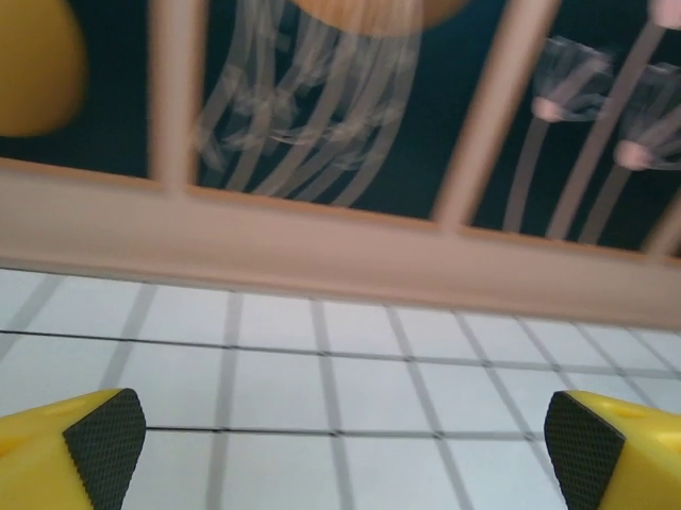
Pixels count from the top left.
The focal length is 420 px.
Q: For this image, determine the depth of the back wall at (319, 255).
[a] 55 cm
[b] 27 cm
A: a
Q: For this image, determine the depth of the spot at pixel (250, 443).
[a] 21 cm
[b] 92 cm
[c] 35 cm
[d] 56 cm
A: c
Q: For this image, determine the depth of the spot at pixel (591, 465).
[a] 8 cm
[b] 15 cm
[c] 4 cm
A: a
Q: For this image, determine the depth of the spot at pixel (131, 92).
[a] 17 cm
[b] 10 cm
[c] 27 cm
[d] 43 cm
A: d
